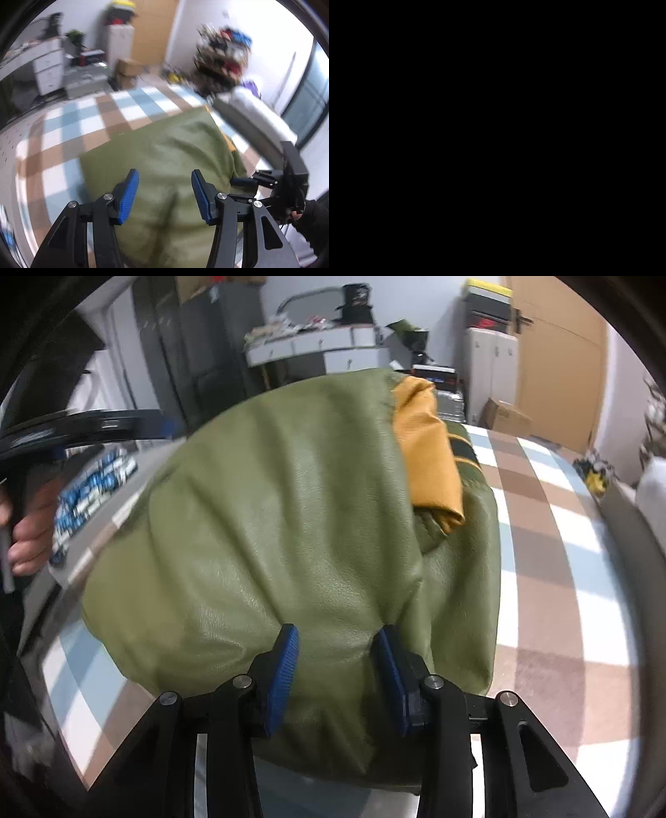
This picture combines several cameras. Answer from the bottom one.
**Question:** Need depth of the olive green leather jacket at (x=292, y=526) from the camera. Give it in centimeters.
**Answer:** Approx. 12.2 cm

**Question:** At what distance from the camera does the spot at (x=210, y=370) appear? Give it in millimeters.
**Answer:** Approx. 1291 mm

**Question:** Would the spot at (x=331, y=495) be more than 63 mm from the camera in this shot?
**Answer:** Yes

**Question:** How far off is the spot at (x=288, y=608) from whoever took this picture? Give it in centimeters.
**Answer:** Approx. 11.7 cm

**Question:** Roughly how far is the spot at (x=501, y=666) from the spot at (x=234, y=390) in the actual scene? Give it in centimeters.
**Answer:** Approx. 198.1 cm

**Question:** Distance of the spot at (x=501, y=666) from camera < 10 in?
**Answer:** Yes

